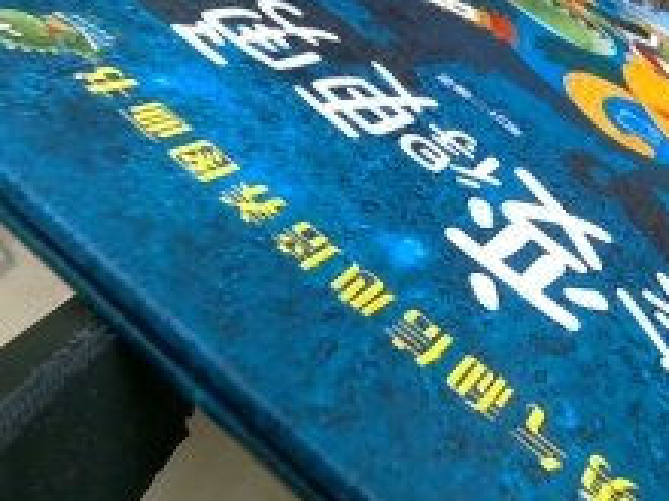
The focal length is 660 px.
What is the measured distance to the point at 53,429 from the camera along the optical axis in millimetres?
65

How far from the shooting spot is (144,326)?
0.071m

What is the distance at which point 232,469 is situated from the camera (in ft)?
0.664

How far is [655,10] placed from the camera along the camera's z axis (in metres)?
0.302

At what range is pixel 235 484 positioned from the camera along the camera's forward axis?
0.200m

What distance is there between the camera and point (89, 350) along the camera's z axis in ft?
0.230
